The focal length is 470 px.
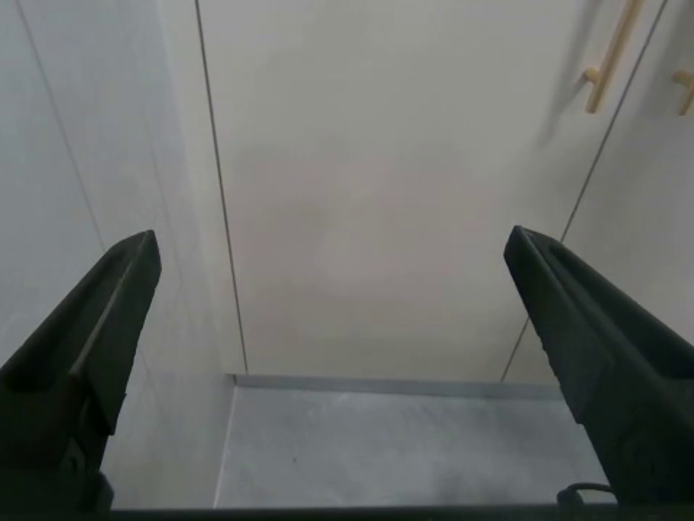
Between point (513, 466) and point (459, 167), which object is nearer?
point (459, 167)

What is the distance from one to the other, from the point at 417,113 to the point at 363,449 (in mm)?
533

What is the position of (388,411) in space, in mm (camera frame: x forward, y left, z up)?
(800, -68, -255)

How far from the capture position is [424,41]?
415 millimetres

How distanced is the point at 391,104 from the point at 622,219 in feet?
0.994

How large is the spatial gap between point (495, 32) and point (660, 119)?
0.643ft

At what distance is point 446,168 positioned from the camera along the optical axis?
502 mm

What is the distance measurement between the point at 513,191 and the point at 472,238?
7.0 centimetres

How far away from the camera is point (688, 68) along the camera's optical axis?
45.1 cm

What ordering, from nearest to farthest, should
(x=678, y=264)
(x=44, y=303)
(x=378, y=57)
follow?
1. (x=44, y=303)
2. (x=378, y=57)
3. (x=678, y=264)

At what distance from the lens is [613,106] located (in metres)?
0.472

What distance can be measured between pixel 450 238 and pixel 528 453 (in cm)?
43.4

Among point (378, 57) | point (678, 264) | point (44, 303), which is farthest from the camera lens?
point (678, 264)

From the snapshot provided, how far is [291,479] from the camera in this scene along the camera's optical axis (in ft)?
2.323

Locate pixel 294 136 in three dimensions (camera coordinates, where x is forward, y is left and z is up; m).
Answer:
(0.464, 0.053, 0.123)

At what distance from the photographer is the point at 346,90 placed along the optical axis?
0.437m

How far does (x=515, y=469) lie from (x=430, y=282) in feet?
1.219

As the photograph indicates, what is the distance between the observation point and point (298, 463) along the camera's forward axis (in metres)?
0.725

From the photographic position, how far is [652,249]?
585 mm

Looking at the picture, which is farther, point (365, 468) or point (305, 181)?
point (365, 468)

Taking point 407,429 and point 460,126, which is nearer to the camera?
point 460,126

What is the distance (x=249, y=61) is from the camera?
40.9cm

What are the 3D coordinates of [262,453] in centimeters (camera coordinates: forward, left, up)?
(72.7, 13.4, -30.5)
